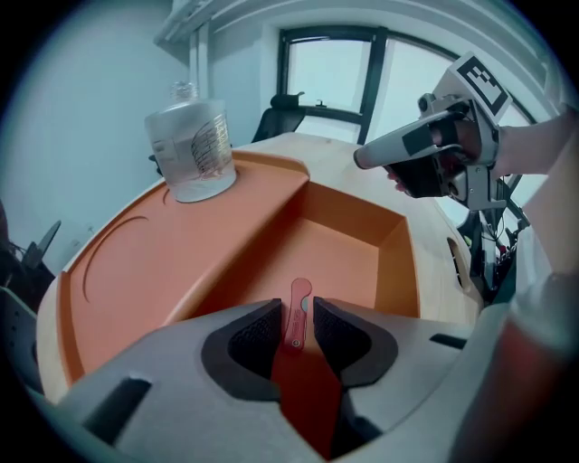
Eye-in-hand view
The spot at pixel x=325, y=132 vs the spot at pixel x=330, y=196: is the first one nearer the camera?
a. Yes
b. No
b.

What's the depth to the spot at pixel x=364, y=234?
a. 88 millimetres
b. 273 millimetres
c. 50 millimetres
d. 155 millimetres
d.

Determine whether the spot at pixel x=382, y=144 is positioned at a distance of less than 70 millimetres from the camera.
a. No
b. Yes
a.

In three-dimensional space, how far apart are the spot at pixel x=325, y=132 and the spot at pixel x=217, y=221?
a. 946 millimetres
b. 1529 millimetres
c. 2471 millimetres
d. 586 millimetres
b.

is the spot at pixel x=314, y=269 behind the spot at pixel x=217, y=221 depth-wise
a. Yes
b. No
a.

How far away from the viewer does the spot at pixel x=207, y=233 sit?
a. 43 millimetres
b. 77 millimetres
b.

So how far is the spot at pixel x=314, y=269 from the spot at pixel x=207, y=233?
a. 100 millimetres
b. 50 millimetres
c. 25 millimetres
a.

